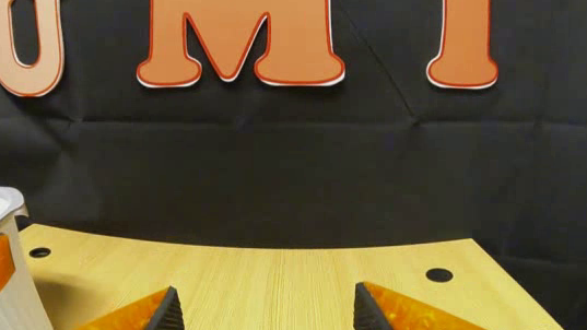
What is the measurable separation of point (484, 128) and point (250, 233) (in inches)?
20.84

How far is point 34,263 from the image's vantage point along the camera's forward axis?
0.52 meters

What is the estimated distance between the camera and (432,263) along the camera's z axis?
62.4 cm

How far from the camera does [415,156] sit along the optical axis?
645 mm

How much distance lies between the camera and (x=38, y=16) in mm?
529

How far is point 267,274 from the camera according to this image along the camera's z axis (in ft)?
1.97

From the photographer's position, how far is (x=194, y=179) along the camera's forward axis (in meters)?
0.65

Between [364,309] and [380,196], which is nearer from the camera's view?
[364,309]

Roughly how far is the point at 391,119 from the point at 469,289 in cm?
37.6

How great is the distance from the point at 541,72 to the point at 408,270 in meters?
0.54

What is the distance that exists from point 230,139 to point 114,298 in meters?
0.38

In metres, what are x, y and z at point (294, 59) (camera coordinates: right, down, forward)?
(0.004, -0.205, 0.576)

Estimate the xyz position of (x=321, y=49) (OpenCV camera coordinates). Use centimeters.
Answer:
(5.2, -22.3, 57.1)

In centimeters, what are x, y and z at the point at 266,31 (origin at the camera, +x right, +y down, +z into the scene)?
(-4.3, -26.0, 55.8)

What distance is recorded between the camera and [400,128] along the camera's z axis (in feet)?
2.05

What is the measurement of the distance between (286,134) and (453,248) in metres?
0.45

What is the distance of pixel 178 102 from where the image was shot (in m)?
0.60

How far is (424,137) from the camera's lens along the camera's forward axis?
633mm

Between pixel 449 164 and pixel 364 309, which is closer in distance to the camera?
pixel 364 309

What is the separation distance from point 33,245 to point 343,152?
687 millimetres
